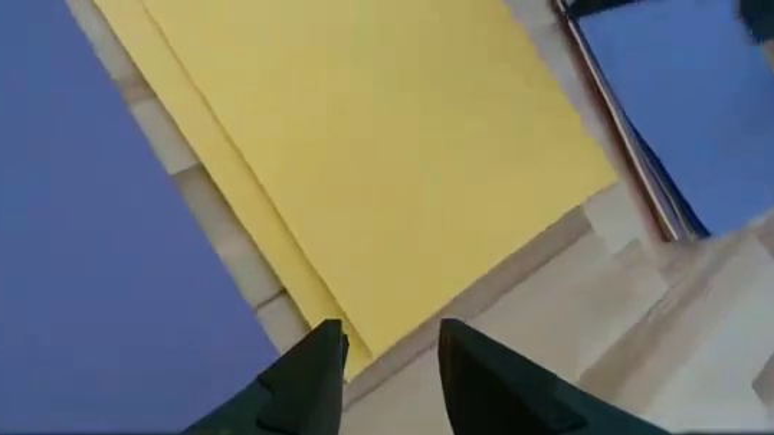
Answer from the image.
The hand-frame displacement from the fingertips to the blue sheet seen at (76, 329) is 13.4 cm left, 4.3 cm down and 8.8 cm forward.
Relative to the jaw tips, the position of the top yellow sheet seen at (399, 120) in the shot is higher.
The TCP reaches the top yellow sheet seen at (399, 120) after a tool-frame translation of 1.8 cm right, 4.1 cm up and 21.0 cm forward.
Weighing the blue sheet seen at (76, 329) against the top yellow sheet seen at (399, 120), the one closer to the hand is the blue sheet.
